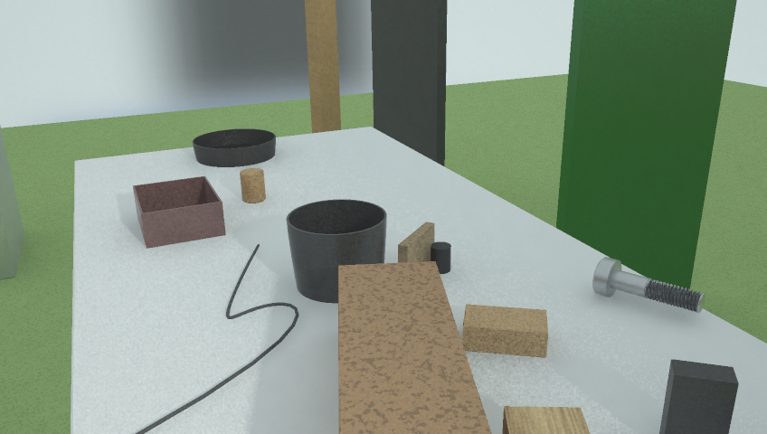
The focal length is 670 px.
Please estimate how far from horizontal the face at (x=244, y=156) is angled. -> about 83 degrees
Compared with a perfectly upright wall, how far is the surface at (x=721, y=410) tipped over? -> about 0 degrees
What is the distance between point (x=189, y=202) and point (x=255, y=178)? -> about 9.5cm
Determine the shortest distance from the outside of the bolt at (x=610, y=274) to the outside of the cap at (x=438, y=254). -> about 14.9cm
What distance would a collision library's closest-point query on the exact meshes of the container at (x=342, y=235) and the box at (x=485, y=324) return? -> about 10.7cm
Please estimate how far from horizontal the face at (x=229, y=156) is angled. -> about 84 degrees
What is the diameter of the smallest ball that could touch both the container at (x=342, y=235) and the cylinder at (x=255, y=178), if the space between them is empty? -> about 23.6cm
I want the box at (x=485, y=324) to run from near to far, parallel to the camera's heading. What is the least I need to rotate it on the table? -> about 79 degrees
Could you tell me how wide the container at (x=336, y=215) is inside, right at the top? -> about 9.7cm
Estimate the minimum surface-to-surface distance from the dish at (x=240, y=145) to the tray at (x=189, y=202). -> about 18.6cm
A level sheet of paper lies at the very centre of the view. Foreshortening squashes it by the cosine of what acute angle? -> about 69 degrees
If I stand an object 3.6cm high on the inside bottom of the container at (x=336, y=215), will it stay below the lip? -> yes
